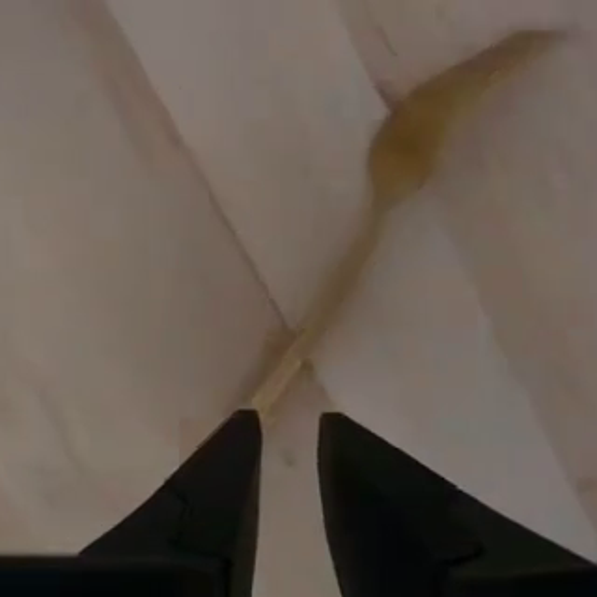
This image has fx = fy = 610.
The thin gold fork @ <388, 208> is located 74 millimetres from the end effector's fingertips.
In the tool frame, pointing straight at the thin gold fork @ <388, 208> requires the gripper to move up.
